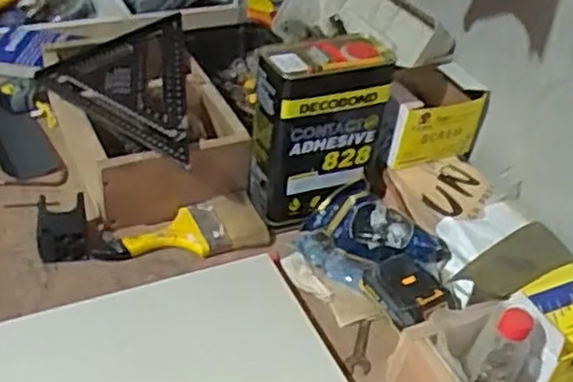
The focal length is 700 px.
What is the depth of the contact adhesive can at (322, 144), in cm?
98.5
